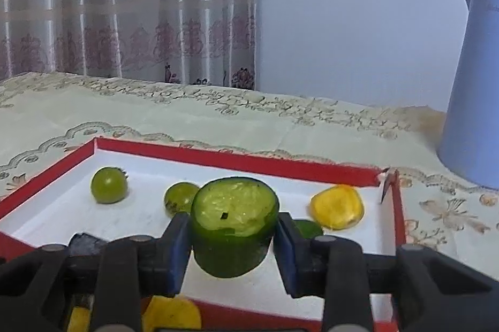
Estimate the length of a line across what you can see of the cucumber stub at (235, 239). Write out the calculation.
Real span ~ 3.6 cm
Opposite edges: (235, 177), (235, 276)
Apparent span = 276 - 177 = 99 px
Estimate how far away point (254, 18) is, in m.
1.43
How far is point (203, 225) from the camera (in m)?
0.13
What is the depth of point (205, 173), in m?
0.40
